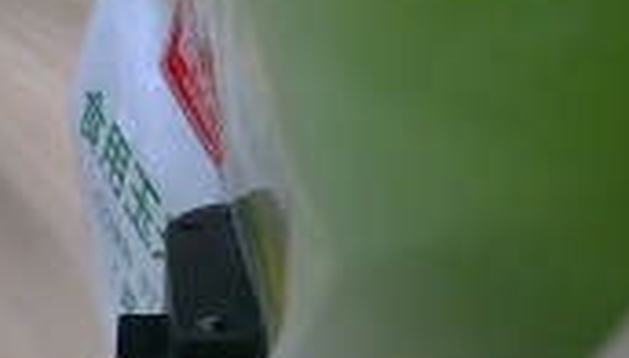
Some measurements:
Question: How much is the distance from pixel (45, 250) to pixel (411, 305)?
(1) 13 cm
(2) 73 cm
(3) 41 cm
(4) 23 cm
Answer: (4)

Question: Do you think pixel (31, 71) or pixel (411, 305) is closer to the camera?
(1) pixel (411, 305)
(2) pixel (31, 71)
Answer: (1)

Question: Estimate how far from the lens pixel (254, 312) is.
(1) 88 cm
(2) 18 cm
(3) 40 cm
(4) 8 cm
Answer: (4)

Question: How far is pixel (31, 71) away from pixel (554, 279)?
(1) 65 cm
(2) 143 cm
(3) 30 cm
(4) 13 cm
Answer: (3)

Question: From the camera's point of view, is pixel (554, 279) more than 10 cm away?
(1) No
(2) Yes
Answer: (1)

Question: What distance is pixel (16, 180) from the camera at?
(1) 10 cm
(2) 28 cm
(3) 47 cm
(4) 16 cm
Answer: (2)

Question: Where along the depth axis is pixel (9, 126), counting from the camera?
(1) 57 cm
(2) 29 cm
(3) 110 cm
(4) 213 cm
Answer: (2)

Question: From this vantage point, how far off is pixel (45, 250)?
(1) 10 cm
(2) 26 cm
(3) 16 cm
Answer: (2)

